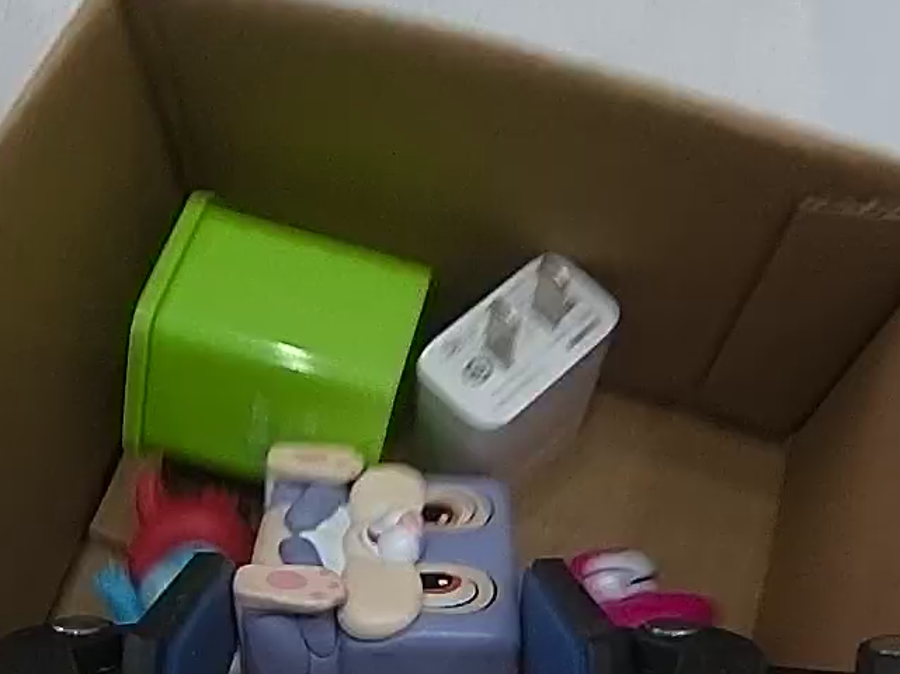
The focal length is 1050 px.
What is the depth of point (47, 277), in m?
0.18
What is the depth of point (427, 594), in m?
0.13
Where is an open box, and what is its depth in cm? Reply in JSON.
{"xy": [885, 414], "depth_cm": 16.6}
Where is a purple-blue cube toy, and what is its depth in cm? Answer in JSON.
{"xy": [379, 667], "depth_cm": 12.4}
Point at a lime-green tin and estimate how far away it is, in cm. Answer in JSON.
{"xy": [274, 344], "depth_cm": 18.6}
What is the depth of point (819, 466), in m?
0.20
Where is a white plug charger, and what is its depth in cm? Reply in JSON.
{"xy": [520, 358], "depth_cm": 18.9}
